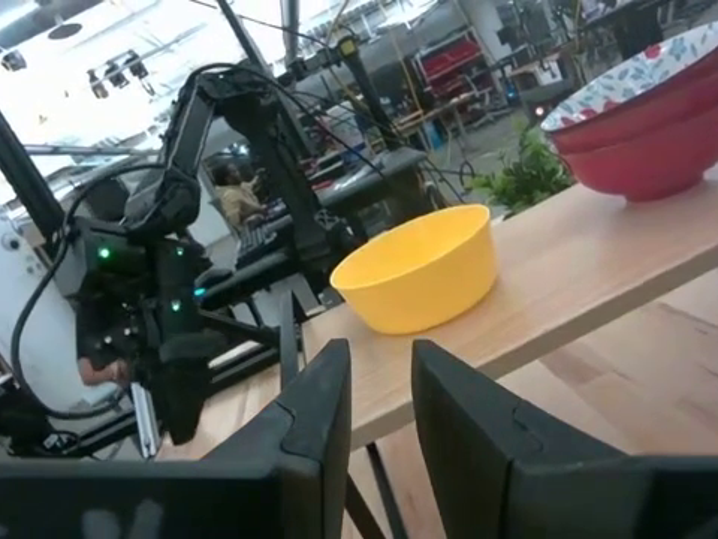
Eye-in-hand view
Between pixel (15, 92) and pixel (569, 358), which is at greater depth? Pixel (15, 92) is the more distant one.
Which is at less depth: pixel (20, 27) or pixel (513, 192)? That's pixel (513, 192).
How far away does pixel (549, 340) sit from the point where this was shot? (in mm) It's about 255 millimetres away.
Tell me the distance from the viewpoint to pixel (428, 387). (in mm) 91 millimetres.
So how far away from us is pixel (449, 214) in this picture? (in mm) Maybe 370 millimetres.
